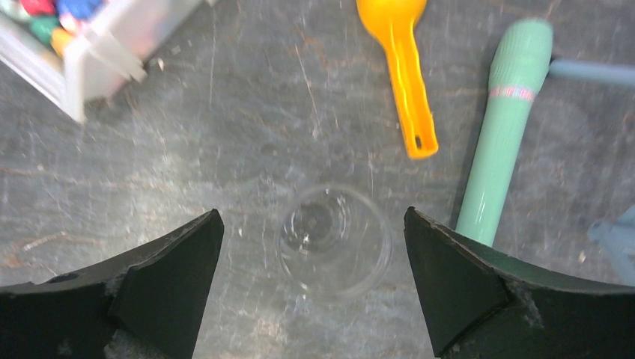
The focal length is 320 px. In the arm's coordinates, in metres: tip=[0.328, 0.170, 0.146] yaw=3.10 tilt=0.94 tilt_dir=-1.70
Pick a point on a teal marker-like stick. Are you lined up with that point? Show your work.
Teal marker-like stick: pixel (519, 69)
Going straight down, the gripper lands at: (294, 207)
Error right in the picture ≈ 0.186 m
Error up in the picture ≈ 0.118 m
Picture right, in the arm's axes = (cos(yaw), sin(yaw)) = (cos(3.10), sin(3.10)) = (-0.999, 0.042)
Picture up, in the arm's axes = (-sin(yaw), cos(yaw)) = (-0.042, -0.999)
Move = error right · picture right + error up · picture up = 0.186 · (-0.999, 0.042) + 0.118 · (-0.042, -0.999) = (-0.191, -0.110) m
New position = tip + move = (0.328, 0.170) + (-0.191, -0.110) = (0.137, 0.060) m
Length of the move = √((-0.191)² + (-0.110)²) = 0.220 m
Lined up (within 0.02 m)? 0.220 ≥ 0.02, so no
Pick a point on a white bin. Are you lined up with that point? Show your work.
White bin: pixel (106, 54)
Going straight down, the gripper lands at: (294, 207)
Error right in the picture ≈ -0.127 m
Error up in the picture ≈ 0.103 m
Picture right, in the arm's axes = (cos(yaw), sin(yaw)) = (cos(3.10), sin(3.10)) = (-0.999, 0.042)
Picture up, in the arm's axes = (-sin(yaw), cos(yaw)) = (-0.042, -0.999)
Move = error right · picture right + error up · picture up = -0.127 · (-0.999, 0.042) + 0.103 · (-0.042, -0.999) = (0.123, -0.108) m
New position = tip + move = (0.328, 0.170) + (0.123, -0.108) = (0.451, 0.062) m
Length of the move = √(0.123² + (-0.108)²) = 0.164 m
Lined up (within 0.02 m)? 0.164 ≥ 0.02, so no
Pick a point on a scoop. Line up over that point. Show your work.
Scoop: pixel (389, 16)
Going straight down, the gripper lands at: (294, 207)
Error right in the picture ≈ 0.076 m
Error up in the picture ≈ 0.160 m
Picture right, in the arm's axes = (cos(yaw), sin(yaw)) = (cos(3.10), sin(3.10)) = (-0.999, 0.042)
Picture up, in the arm's axes = (-sin(yaw), cos(yaw)) = (-0.042, -0.999)
Move = error right · picture right + error up · picture up = 0.076 · (-0.999, 0.042) + 0.160 · (-0.042, -0.999) = (-0.083, -0.157) m
New position = tip + move = (0.328, 0.170) + (-0.083, -0.157) = (0.245, 0.013) m
Length of the move = √((-0.083)² + (-0.157)²) = 0.178 m
Lined up before the move (within 0.02 m)? 0.178 ≥ 0.02, so no
